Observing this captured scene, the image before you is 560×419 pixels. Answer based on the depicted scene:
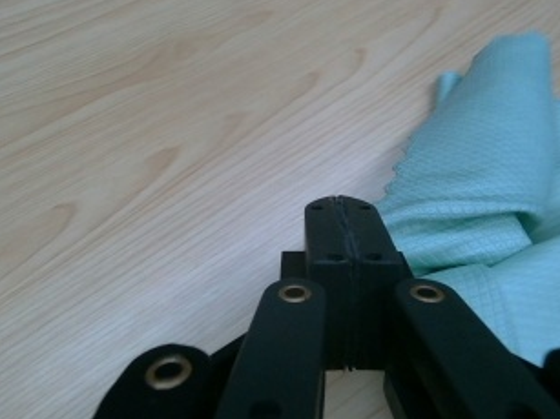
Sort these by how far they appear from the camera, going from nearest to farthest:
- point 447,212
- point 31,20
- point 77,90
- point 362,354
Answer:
point 362,354 < point 447,212 < point 77,90 < point 31,20

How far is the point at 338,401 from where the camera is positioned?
13.2 centimetres

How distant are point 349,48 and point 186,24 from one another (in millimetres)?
94

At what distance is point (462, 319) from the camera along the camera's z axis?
0.06 metres

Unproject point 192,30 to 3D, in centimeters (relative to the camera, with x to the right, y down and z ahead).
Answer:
(-5.0, -10.3, 22.6)

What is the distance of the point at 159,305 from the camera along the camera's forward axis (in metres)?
0.15

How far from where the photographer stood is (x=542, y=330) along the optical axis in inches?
3.56

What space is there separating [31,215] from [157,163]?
0.06m

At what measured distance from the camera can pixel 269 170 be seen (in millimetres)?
179

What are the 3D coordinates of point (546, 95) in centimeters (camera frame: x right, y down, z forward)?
(11.2, -4.8, 16.0)

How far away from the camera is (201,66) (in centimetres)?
21.2

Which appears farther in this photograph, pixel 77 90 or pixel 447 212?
pixel 77 90

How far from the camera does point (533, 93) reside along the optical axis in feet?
0.51

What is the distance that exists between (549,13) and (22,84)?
30.5 centimetres

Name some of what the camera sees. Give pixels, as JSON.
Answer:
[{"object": "cloth", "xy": [549, 215]}]

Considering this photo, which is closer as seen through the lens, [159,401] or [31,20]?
[159,401]

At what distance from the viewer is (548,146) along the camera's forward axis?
0.14m

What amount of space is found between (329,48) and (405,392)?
0.634ft
